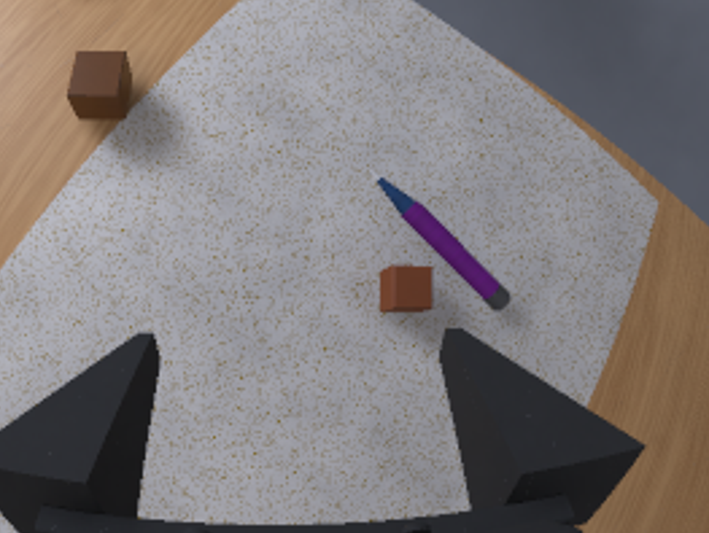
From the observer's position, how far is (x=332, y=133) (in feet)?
0.985

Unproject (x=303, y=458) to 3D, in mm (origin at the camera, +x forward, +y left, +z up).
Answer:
(262, 27, -107)

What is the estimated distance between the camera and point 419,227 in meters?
0.292

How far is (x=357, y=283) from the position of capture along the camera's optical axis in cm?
28.7

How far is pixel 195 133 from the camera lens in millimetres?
277

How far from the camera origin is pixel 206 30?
0.956 feet

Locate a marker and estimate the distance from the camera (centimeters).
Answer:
(446,246), 29.2 centimeters

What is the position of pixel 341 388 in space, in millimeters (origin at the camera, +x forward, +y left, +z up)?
(275, 7, -68)

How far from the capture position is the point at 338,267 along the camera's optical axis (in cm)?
28.6

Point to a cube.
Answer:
[101, 84]

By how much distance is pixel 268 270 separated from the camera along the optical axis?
0.275m

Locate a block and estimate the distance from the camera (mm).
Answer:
(405,289), 269 mm

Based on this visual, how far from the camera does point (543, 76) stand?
52.11 inches
